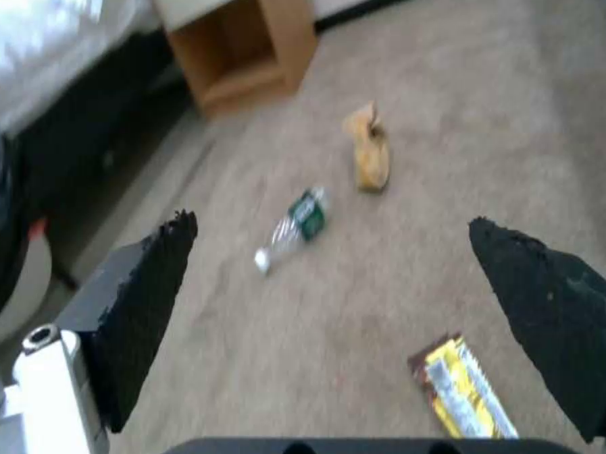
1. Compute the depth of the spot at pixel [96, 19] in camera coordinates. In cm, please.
90.6
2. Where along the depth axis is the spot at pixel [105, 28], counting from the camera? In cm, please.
94.0
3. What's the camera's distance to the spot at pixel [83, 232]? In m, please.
1.138
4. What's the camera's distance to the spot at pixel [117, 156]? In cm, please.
148.6
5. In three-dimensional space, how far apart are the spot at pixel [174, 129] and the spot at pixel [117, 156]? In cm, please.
33.1
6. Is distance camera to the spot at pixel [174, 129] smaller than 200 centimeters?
yes
